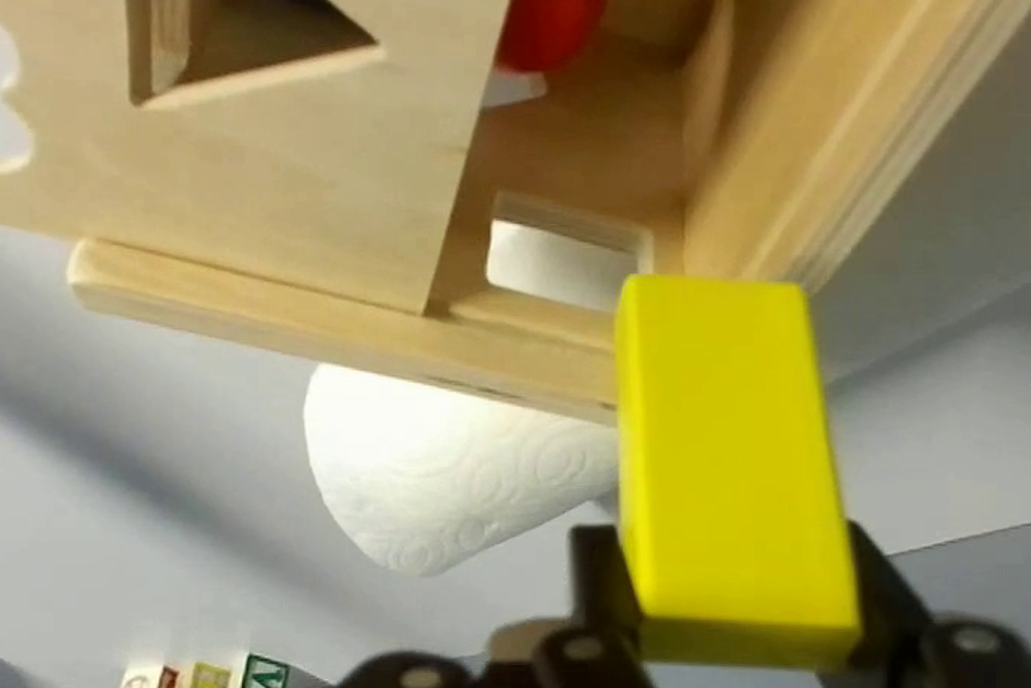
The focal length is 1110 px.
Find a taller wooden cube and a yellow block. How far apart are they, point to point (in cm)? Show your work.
Taller wooden cube: at (287, 139), depth ≈ 19.9 cm
Yellow block: at (733, 440), depth ≈ 16.5 cm
Gap across the image ≈ 9.2 cm
Depth gap = 19.9 - 16.5 = 3.4 cm
Total distance = √(gap across the image² + depth gap²) = √(9.2² + 3.4²) = 9.8 cm
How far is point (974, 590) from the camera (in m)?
0.526
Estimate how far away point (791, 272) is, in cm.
20.4
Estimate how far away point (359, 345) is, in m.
0.230
